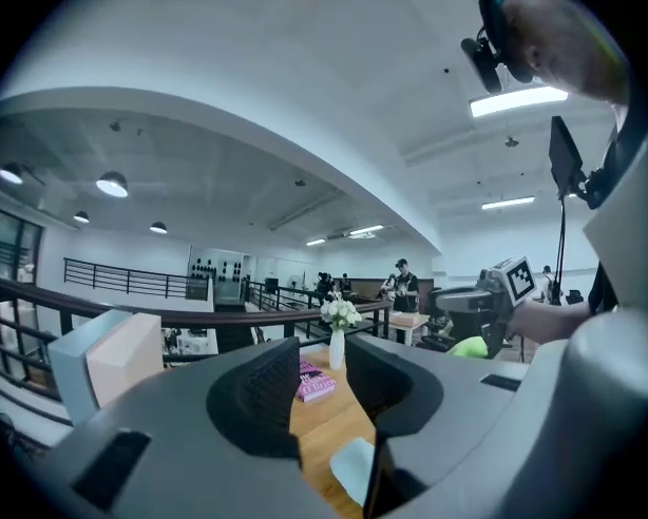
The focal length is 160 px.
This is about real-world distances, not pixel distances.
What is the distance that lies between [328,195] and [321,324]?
3104mm

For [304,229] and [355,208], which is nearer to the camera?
[355,208]

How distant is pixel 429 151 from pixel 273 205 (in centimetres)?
420.4

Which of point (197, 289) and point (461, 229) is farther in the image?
point (197, 289)

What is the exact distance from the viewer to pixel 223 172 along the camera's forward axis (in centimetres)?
303.0

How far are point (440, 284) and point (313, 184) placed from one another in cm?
456.7

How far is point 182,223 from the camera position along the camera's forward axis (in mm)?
4182

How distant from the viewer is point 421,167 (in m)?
2.70

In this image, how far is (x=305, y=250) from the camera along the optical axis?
20.373 feet

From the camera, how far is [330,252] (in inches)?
244.24

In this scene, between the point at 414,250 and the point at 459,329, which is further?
the point at 414,250

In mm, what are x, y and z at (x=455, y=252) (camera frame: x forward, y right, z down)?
(3922, 3829, -202)

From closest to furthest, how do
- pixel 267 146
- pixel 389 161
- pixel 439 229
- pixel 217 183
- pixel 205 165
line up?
1. pixel 267 146
2. pixel 389 161
3. pixel 205 165
4. pixel 217 183
5. pixel 439 229

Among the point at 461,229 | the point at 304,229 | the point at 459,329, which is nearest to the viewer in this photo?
the point at 459,329

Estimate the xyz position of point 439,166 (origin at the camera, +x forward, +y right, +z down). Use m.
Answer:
(2.558, 2.337, -1.884)

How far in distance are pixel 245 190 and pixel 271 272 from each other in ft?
9.96

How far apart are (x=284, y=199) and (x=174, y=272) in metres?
4.66

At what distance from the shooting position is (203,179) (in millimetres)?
3165

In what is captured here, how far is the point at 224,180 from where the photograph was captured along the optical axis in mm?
3345

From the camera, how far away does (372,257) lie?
587.8 cm

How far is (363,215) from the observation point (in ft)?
16.39

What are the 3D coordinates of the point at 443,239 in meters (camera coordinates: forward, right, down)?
(4.197, 3.628, -0.593)

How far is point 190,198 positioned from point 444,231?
789.7 cm
